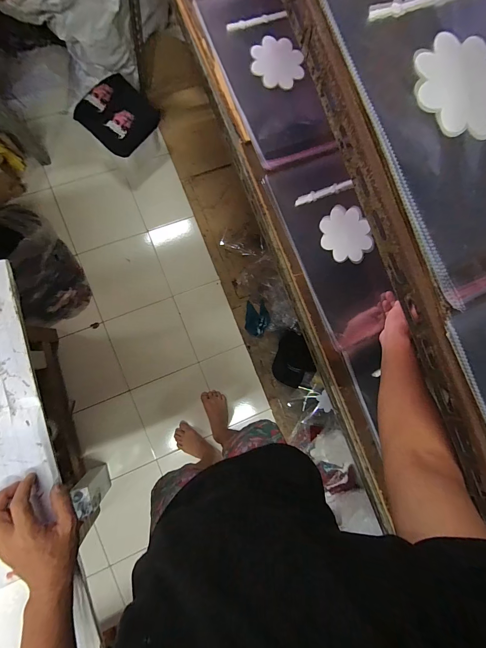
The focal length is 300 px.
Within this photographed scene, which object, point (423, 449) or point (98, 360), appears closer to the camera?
point (423, 449)

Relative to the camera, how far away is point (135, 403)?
122.2 centimetres

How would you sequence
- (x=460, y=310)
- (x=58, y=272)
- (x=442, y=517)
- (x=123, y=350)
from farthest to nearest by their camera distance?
1. (x=123, y=350)
2. (x=58, y=272)
3. (x=460, y=310)
4. (x=442, y=517)

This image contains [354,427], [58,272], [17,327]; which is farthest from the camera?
[58,272]

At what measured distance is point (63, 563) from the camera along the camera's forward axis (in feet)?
1.247

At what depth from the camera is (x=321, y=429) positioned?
1.229 metres

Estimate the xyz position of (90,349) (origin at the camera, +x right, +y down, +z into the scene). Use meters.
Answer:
(-0.626, 0.104, 1.212)

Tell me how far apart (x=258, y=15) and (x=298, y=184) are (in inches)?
16.49

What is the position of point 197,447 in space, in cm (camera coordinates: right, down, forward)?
(-18.6, 50.7, 121.6)

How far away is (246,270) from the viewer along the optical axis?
1.283 meters

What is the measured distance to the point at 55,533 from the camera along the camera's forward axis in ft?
1.268

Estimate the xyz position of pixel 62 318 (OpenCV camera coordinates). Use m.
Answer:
(-0.702, -0.022, 1.150)

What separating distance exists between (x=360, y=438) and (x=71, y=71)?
5.692ft

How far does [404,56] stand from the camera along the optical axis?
31.7 cm

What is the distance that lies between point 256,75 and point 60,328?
1.058 metres

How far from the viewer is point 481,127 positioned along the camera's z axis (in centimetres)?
32.5

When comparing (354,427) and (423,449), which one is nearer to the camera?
(423,449)

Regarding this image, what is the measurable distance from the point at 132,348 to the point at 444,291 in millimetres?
1182

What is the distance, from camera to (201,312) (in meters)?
1.271

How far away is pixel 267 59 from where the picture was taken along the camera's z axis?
2.113ft

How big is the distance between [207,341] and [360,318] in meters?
0.763

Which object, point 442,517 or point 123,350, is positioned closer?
point 442,517

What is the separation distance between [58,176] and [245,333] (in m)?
1.009
